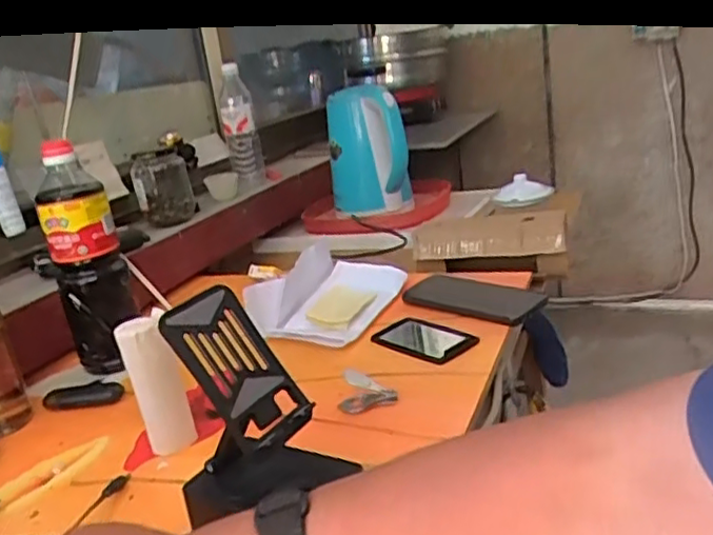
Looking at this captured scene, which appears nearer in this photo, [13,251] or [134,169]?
[13,251]

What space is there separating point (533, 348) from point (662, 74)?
1.680 feet

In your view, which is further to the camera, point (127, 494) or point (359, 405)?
point (359, 405)

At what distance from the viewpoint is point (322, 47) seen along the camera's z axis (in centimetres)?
153.4

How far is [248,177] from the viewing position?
4.151ft

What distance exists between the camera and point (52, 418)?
71.0 cm

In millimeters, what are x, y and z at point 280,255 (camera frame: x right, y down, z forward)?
(-147, -23, 1348)

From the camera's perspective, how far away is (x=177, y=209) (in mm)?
1086

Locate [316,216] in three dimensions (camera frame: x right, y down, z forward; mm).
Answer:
(-75, -96, 1310)

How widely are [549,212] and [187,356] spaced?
2.065ft

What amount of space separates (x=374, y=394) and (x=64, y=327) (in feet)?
1.302

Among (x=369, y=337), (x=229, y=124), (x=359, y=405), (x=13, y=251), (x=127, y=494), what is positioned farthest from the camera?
(x=229, y=124)

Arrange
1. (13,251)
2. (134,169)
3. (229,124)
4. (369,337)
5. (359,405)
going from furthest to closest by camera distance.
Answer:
(229,124), (134,169), (13,251), (369,337), (359,405)

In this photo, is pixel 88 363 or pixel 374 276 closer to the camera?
pixel 88 363

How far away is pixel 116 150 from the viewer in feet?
4.247

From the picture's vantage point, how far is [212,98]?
53.91 inches

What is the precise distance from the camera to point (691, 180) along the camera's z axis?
1520 mm

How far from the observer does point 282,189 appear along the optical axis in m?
1.261

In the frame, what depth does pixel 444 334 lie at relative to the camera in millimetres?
746

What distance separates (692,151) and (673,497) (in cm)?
140.4

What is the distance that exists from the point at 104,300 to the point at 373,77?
111.9 cm

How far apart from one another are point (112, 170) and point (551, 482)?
0.978m

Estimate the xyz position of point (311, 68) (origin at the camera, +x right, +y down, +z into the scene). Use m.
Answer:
(-0.112, -0.492, 1.724)
